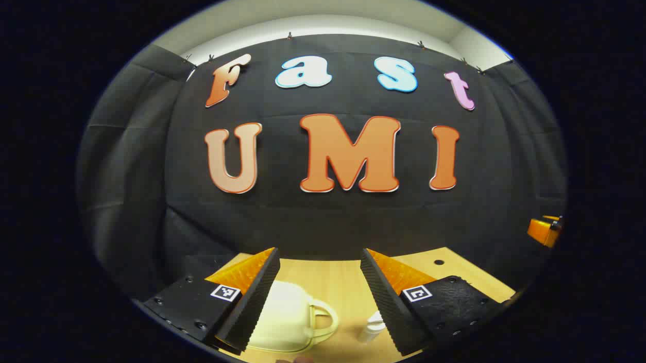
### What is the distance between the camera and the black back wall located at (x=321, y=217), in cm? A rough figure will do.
It's about 62 cm away.

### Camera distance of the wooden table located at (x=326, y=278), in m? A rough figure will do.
The wooden table located at (x=326, y=278) sits about 0.48 m away.

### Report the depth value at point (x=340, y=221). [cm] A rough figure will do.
62 cm, roughly.

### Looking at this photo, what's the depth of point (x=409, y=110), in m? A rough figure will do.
It's 0.52 m away.

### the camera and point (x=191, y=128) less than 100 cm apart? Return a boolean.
true

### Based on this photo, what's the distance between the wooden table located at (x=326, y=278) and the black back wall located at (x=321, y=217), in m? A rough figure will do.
Straight line: 0.27 m.

